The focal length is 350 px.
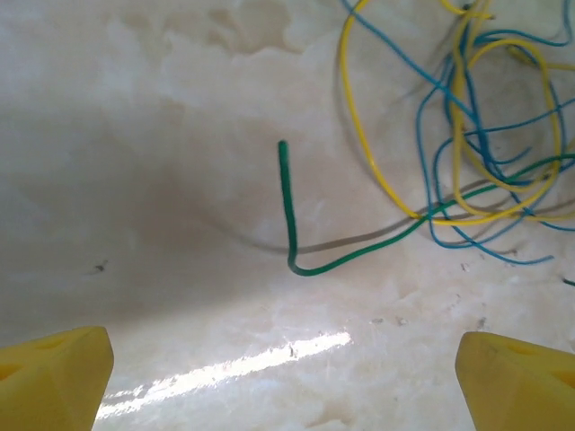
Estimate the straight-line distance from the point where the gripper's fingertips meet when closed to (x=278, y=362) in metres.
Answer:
0.078

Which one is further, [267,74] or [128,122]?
[267,74]

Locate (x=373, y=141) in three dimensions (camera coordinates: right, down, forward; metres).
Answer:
(0.049, -0.041, 0.187)

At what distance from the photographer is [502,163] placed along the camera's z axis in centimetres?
22.3

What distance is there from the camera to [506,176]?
225 mm

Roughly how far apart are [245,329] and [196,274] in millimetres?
34

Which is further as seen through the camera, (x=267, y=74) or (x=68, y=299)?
(x=267, y=74)

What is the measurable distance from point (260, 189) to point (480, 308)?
0.512 ft

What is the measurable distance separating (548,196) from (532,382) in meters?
0.225

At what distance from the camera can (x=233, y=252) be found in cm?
15.7

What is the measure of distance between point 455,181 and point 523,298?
3.76 inches

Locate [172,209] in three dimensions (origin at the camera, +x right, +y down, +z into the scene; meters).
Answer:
(-0.045, -0.004, 0.148)

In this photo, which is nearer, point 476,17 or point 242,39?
point 242,39

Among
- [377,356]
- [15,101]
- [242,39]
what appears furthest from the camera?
[377,356]

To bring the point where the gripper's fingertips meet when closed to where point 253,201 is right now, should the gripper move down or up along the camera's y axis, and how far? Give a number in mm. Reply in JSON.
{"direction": "up", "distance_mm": 42}

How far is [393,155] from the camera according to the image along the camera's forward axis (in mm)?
191

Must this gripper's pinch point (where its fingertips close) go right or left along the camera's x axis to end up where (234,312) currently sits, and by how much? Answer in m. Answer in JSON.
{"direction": "left", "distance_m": 0.021}

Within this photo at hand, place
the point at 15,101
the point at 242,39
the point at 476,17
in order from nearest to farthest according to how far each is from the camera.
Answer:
the point at 15,101 → the point at 242,39 → the point at 476,17

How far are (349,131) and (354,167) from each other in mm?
19

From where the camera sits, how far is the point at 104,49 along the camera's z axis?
13.9cm

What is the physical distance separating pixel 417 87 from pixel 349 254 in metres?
0.103

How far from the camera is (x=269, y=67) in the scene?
165 millimetres

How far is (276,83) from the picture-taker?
0.547 ft

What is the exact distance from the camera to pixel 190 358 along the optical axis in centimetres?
14.9

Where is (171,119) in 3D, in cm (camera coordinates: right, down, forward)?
(-4.6, -4.2, 14.8)

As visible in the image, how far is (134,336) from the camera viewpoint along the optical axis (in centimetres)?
14.1

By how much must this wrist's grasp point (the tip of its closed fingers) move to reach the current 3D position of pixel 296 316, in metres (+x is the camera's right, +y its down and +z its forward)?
(0.006, 0.012, 0.074)
